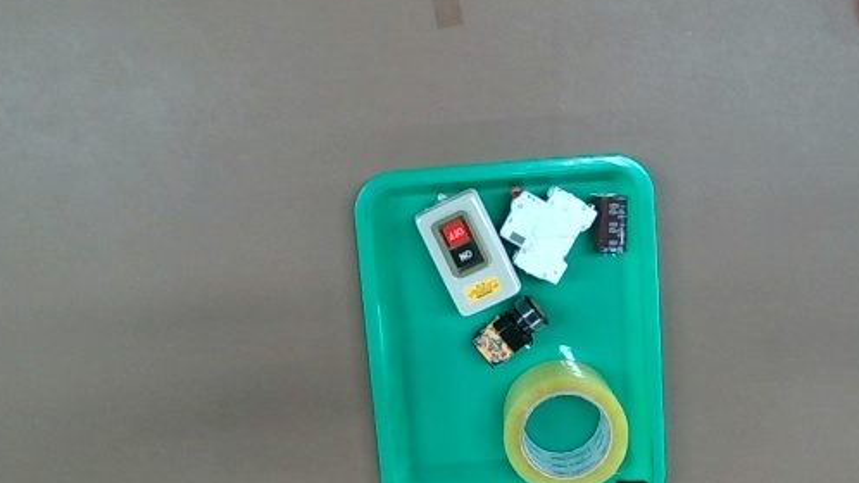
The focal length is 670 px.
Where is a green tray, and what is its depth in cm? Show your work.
Location: (447, 473)
Opposite edges: (367, 351), (659, 329)
Size in the image = √((659 − 367)² + (351 − 329)²) = 293 px
Actual size ≈ 26.6 cm
Distance from the camera = focal length × actual size ÷ size in the image = 670 × 26.6 ÷ 293 = 60.8 cm
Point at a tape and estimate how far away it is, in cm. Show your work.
Location: (578, 470)
Opposite edges: (504, 426), (627, 426)
Size in the image = 627 − 504 = 123 px
Actual size ≈ 10.8 cm
Distance from the camera = focal length × actual size ÷ size in the image = 670 × 10.8 ÷ 123 = 58.8 cm
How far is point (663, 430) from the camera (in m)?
0.62
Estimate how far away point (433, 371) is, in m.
0.63
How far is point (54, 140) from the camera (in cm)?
61.1
